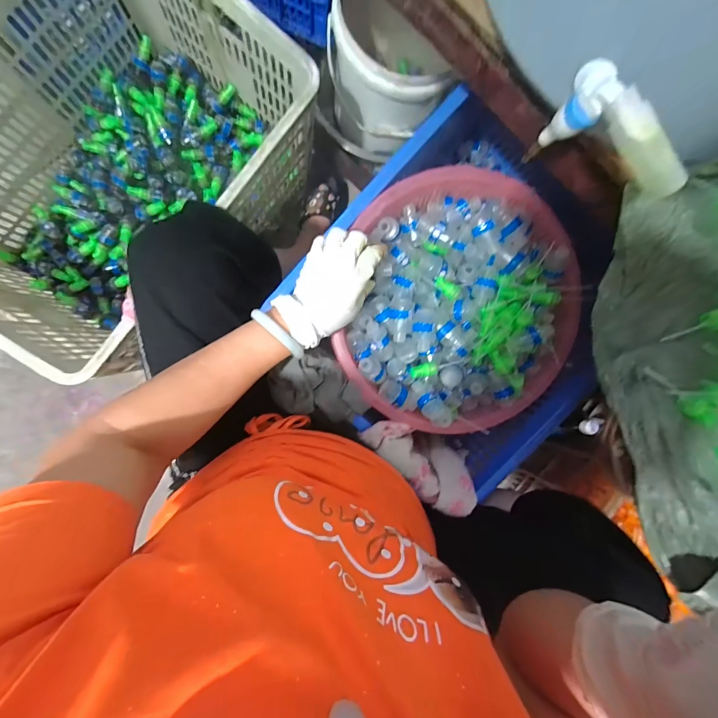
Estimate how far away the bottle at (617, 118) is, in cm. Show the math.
Edges: (541, 131), (687, 181)
Physical span ≈ 11.9 cm
Apparent span = √((687 - 541)² + (181 - 131)²) = 154 px
Focal length ≈ 340 px
Depth = focal length · physical span / apparent span = 340 · 11.9 / 154 = 26.3 cm
